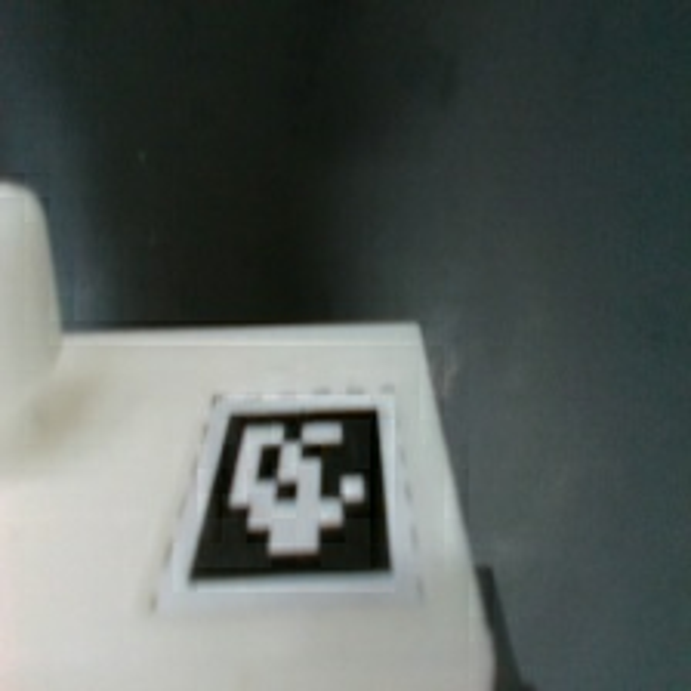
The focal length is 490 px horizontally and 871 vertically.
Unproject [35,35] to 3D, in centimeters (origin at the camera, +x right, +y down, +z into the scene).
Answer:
(-7.5, -4.1, 11.5)

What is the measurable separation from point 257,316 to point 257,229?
0.046ft

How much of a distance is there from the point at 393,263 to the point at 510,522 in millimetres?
60

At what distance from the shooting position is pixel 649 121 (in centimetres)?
12.1

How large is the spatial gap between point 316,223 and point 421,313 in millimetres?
32

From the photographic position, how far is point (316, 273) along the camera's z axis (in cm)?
13.0

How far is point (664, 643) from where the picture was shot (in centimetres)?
16.0

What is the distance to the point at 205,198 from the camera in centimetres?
12.5

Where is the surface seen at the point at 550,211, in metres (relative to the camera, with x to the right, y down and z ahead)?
(0.052, -0.019, 0.126)

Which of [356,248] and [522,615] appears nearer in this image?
[356,248]

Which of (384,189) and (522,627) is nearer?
(384,189)

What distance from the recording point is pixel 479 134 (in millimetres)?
121

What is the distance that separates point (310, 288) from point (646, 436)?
0.100 metres

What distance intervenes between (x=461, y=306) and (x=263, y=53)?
2.47 inches

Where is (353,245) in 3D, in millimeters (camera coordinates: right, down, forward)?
(1, -14, 128)

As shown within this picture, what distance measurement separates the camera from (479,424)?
14.1 centimetres

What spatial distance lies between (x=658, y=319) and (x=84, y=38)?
0.499 feet

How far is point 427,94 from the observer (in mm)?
119

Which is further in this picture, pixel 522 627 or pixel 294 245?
pixel 522 627

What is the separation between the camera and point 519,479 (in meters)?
0.146

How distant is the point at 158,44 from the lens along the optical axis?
0.116 metres
